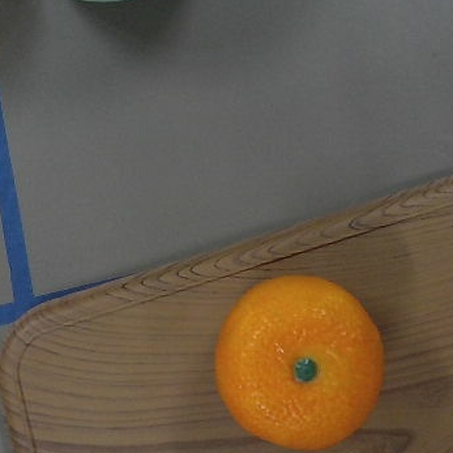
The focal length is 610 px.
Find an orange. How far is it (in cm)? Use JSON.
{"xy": [300, 346], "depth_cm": 24.0}
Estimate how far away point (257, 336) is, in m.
0.243
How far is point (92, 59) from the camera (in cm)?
33.2
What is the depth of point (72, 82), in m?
0.330
